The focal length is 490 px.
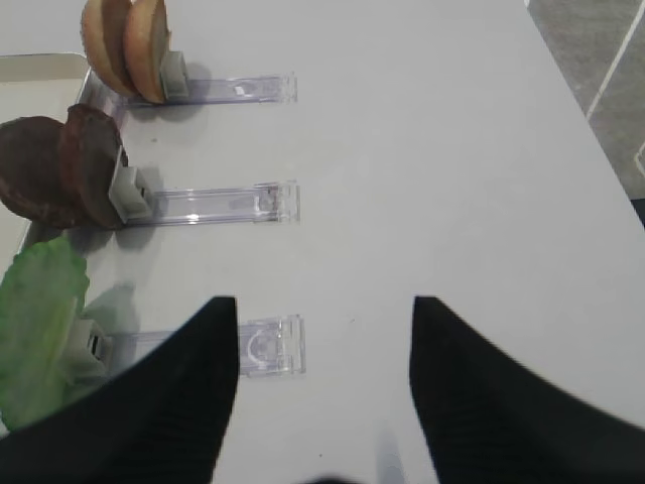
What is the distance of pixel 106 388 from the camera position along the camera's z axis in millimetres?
77

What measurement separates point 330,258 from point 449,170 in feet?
0.461

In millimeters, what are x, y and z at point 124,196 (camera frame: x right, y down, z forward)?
(-151, -23, 372)

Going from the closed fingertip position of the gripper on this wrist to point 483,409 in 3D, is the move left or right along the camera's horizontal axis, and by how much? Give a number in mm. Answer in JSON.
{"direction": "right", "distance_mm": 24}

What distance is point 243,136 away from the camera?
45.9cm

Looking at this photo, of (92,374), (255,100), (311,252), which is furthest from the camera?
(255,100)

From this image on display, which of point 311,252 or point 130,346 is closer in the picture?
point 130,346

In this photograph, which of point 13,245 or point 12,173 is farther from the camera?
point 13,245

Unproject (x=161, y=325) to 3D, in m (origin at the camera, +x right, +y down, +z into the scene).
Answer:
(-0.113, 0.068, 0.343)

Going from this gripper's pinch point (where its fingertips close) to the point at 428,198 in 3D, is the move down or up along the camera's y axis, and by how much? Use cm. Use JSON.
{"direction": "up", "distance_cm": 5.7}

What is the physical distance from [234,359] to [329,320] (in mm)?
233

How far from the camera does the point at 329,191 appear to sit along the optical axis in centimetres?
41.9

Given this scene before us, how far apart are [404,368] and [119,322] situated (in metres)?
0.198

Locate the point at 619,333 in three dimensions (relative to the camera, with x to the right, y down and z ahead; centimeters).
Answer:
(20.4, 7.4, 34.4)

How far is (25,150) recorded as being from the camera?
339 mm

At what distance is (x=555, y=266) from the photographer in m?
0.376

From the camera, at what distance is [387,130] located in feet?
1.522

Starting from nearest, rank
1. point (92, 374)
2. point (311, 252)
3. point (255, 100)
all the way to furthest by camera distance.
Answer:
1. point (92, 374)
2. point (311, 252)
3. point (255, 100)

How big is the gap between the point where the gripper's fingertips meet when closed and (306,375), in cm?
21.3

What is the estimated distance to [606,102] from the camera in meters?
1.300

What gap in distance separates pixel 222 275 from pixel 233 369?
0.846 ft

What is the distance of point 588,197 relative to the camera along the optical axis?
417mm

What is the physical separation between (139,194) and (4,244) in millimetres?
111

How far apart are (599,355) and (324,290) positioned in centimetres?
19.1

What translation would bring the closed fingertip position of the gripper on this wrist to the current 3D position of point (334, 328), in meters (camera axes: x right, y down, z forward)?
(0.006, 0.038, 0.224)

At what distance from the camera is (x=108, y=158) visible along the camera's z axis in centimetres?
36.4

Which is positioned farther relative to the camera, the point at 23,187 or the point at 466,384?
the point at 23,187
